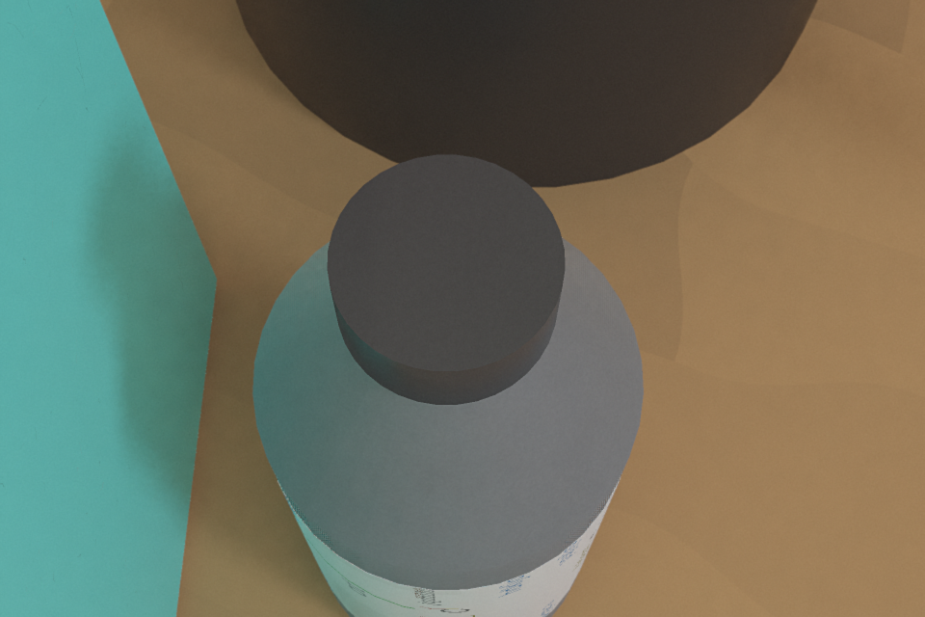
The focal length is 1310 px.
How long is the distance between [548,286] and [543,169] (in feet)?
0.535

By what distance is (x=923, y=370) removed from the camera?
0.314 meters

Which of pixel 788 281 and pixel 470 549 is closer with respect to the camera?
pixel 470 549

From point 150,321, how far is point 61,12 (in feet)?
0.252

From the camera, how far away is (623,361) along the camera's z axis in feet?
0.657

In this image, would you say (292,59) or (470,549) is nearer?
(470,549)

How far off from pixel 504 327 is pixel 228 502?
15.8 centimetres

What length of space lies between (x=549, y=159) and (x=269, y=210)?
7.2 centimetres

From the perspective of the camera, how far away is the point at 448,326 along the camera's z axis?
0.528 feet

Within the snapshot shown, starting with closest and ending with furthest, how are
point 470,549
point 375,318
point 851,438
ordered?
point 375,318
point 470,549
point 851,438

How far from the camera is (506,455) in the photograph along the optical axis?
0.598ft

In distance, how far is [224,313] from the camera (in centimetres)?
31.9

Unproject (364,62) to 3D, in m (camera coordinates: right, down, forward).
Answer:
(-0.022, -0.055, 0.295)

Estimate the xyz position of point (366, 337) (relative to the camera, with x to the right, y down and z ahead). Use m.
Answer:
(-0.012, 0.004, 0.160)

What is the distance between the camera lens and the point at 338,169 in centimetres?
33.4

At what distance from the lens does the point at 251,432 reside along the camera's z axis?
12.10 inches

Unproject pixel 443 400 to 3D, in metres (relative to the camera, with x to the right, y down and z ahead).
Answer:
(-0.002, 0.012, 0.169)

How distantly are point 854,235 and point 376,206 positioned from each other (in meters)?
0.194

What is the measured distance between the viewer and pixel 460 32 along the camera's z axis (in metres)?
0.269

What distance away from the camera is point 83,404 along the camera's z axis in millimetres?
214

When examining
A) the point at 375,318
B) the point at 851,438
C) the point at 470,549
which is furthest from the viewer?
the point at 851,438

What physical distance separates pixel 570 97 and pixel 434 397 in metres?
0.138
